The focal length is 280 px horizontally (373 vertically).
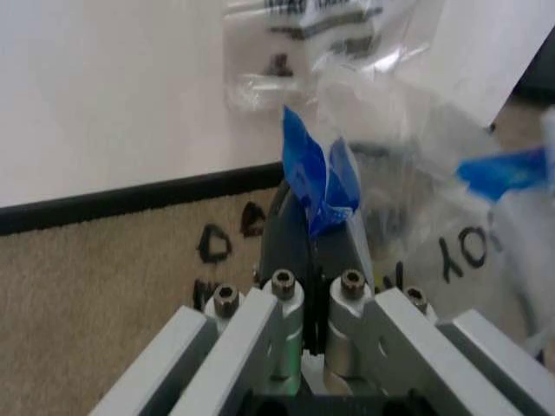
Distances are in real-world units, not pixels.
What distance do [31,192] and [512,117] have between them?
45.72 inches

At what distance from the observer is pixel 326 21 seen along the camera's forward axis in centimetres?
38.2

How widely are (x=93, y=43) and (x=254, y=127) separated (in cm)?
25.4

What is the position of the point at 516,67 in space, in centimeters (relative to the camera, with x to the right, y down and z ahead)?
(51.3, -23.4, 59.9)

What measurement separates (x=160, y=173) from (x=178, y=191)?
0.142 feet

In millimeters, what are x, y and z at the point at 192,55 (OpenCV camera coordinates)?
(-120, -170, 405)

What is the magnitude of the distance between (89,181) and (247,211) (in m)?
0.285

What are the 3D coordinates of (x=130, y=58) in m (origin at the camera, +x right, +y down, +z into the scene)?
(-0.201, -0.160, 0.385)

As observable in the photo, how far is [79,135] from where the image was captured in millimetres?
433

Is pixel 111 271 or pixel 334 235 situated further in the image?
pixel 111 271

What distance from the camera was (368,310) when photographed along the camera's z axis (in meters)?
0.081

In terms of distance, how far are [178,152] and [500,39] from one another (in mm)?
633

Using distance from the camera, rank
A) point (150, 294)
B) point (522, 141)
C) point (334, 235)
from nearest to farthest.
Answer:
1. point (334, 235)
2. point (150, 294)
3. point (522, 141)

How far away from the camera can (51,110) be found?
1.309ft

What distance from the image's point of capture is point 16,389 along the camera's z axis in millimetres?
398

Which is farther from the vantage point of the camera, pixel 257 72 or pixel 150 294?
pixel 150 294

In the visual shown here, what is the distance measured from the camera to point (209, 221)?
55.7 cm

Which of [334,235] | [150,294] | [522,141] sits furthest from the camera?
[522,141]

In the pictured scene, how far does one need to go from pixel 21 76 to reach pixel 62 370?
312mm

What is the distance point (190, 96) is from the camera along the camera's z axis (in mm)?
443

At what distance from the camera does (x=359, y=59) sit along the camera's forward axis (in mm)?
461

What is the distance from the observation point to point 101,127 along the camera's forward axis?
17.11 inches

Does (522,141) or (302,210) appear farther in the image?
(522,141)
